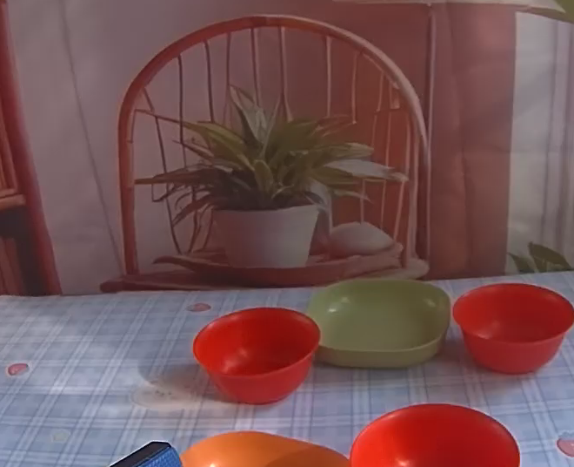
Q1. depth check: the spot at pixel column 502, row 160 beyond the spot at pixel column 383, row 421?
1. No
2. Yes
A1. 2. Yes

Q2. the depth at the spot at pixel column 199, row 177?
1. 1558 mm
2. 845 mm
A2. 2. 845 mm

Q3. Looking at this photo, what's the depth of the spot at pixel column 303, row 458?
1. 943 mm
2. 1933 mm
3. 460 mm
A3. 3. 460 mm

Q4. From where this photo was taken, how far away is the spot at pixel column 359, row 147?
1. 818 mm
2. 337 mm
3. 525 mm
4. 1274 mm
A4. 1. 818 mm

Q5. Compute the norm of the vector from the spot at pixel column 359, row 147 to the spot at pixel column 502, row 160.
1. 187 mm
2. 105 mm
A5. 1. 187 mm

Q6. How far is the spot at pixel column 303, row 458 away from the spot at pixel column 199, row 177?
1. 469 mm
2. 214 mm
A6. 1. 469 mm

